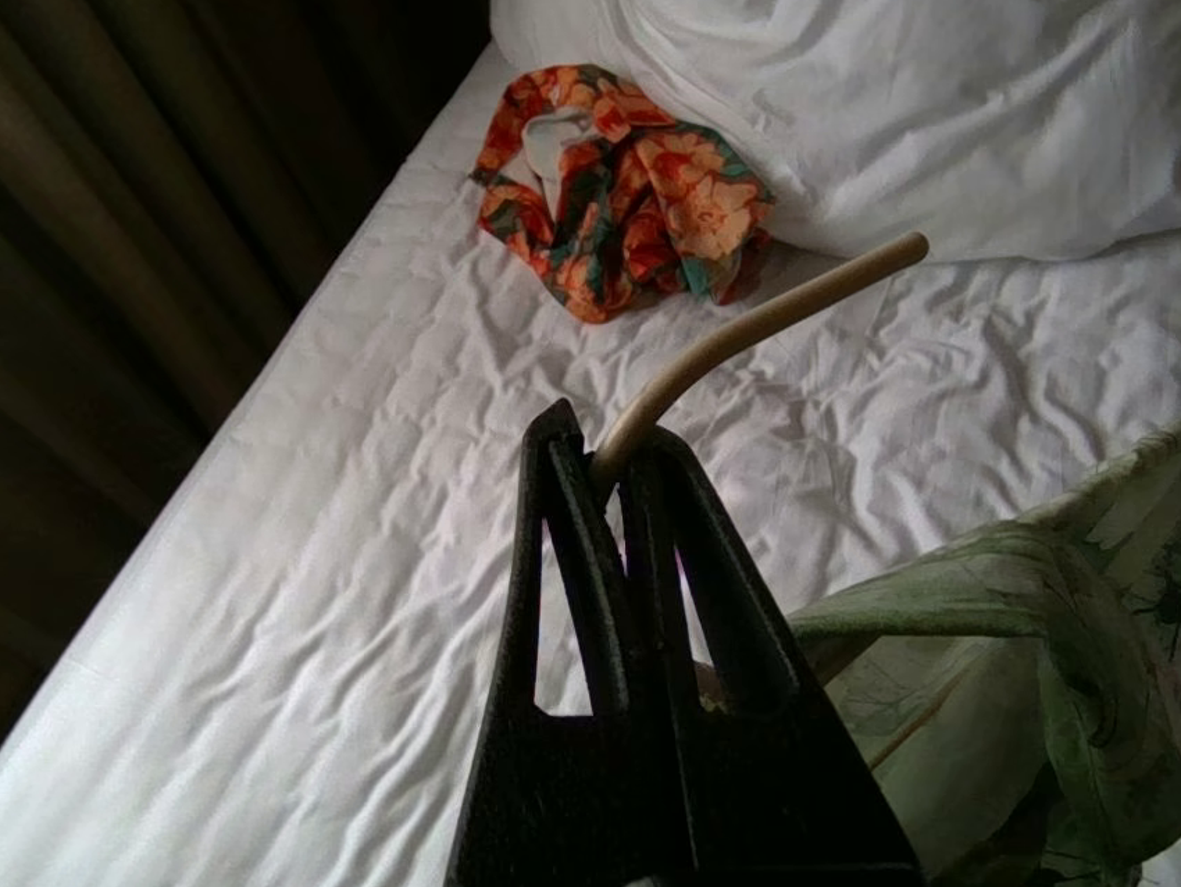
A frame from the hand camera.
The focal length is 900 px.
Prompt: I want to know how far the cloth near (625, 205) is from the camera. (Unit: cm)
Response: The cloth near (625, 205) sits about 91.9 centimetres away.

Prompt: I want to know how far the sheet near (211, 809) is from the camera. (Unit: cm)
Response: The sheet near (211, 809) sits about 75.1 centimetres away.

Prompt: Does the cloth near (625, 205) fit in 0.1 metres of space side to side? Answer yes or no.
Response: no

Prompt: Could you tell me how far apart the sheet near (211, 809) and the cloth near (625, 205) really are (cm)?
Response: The distance is about 68.9 centimetres.

